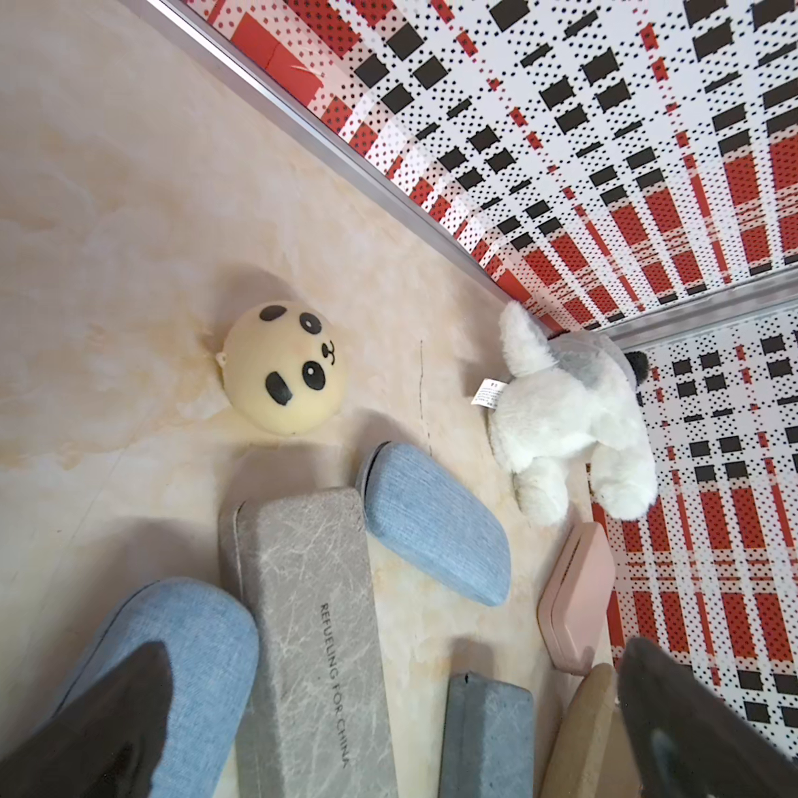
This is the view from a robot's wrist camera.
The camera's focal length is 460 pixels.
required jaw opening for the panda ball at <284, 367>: 6 centimeters
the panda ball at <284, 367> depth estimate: 22 centimeters
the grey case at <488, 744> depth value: 29 centimeters
